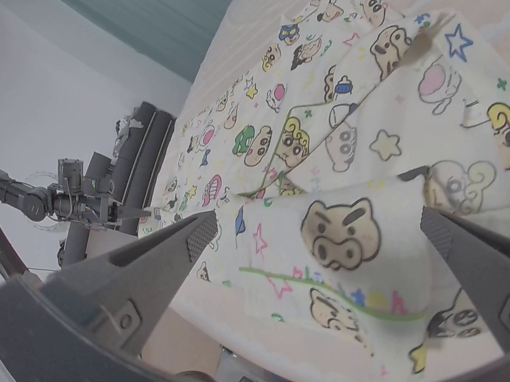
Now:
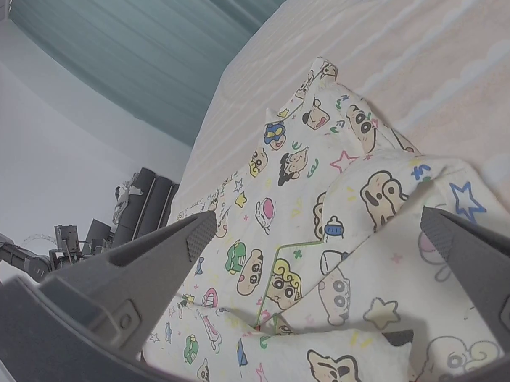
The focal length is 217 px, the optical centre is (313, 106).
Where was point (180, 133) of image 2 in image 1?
[181, 68]
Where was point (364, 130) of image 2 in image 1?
[376, 10]
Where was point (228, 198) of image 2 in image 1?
[237, 96]
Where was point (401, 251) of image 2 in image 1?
[404, 94]
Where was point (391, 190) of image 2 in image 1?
[397, 37]
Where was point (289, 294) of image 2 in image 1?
[296, 151]
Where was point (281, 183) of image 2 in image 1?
[294, 67]
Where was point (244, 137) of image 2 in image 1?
[256, 46]
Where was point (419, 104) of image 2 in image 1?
out of view
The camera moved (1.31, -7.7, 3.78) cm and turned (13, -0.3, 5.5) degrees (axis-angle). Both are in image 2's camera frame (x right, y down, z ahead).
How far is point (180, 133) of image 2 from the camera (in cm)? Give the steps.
Same point in image 1: (181, 68)
Lens distortion: too large to triangulate
Depth by eye ≈ 216.0 cm
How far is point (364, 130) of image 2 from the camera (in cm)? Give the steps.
Same point in image 1: (376, 10)
Lens distortion: too large to triangulate
Depth by eye ≈ 18.8 cm
